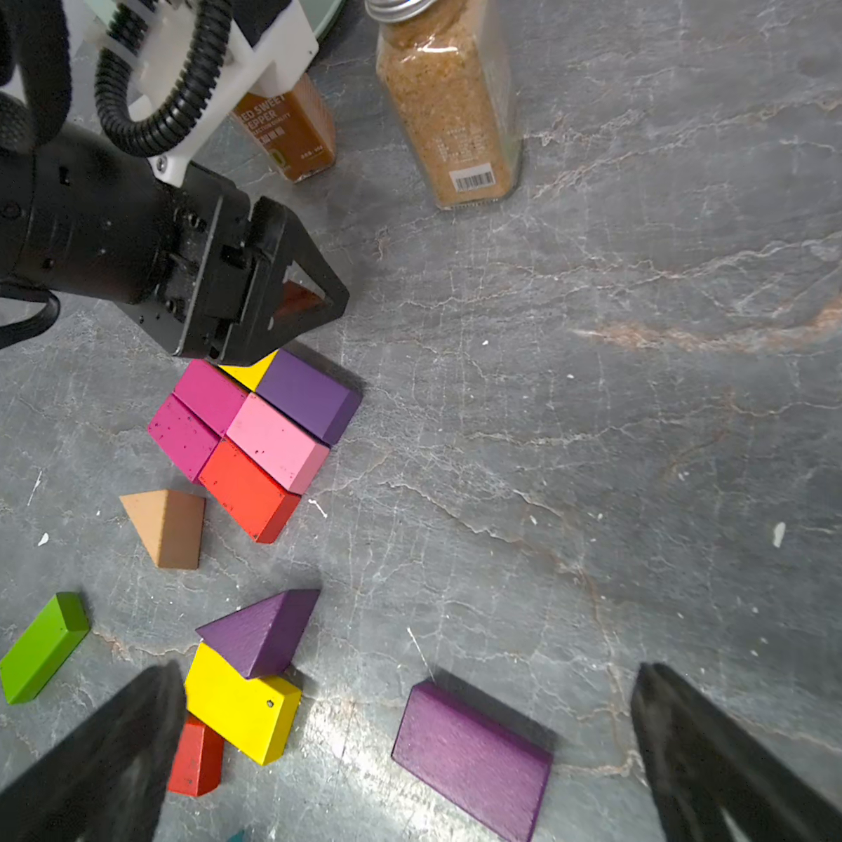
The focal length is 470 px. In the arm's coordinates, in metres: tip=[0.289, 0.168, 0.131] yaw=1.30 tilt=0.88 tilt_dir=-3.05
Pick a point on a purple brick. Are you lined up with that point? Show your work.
Purple brick: pixel (485, 767)
Where the gripper would land if it went straight down: (522, 642)
Offset right in the image ≈ -0.015 m
Offset up in the image ≈ -0.040 m
Image right, in the arm's axes = (cos(yaw), sin(yaw)) = (cos(1.30), sin(1.30)) = (0.267, 0.964)
Image up, in the arm's axes = (-sin(yaw), cos(yaw)) = (-0.964, 0.267)
Move = offset right × image right + offset up × image up = -0.015 × (0.267, 0.964) + (-0.040) × (-0.964, 0.267) = (0.035, -0.025) m
Target = tip + move = (0.289, 0.168) + (0.035, -0.025) = (0.324, 0.143) m
Length of the move = √(0.035² + (-0.025)²) = 0.043 m
Lined up (within 0.02 m)? 0.043 ≥ 0.02, so no
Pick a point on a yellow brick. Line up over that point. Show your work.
Yellow brick: pixel (241, 706)
Where the gripper would land if it went straight down: (522, 642)
Offset right in the image ≈ -0.135 m
Offset up in the image ≈ -0.031 m
Image right, in the arm's axes = (cos(yaw), sin(yaw)) = (cos(1.30), sin(1.30)) = (0.267, 0.964)
Image up, in the arm's axes = (-sin(yaw), cos(yaw)) = (-0.964, 0.267)
Move = offset right × image right + offset up × image up = -0.135 × (0.267, 0.964) + (-0.031) × (-0.964, 0.267) = (-0.006, -0.138) m
Target = tip + move = (0.289, 0.168) + (-0.006, -0.138) = (0.283, 0.030) m
Length of the move = √((-0.006)² + (-0.138)²) = 0.138 m
Already lined up (within 0.02 m)? 0.138 ≥ 0.02, so no
